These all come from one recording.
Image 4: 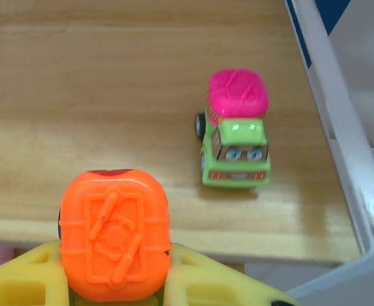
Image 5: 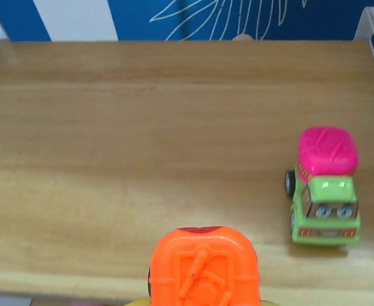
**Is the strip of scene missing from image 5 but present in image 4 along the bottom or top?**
bottom

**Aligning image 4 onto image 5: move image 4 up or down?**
down

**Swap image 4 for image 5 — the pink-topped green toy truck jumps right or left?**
right

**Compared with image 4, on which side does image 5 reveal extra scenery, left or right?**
left

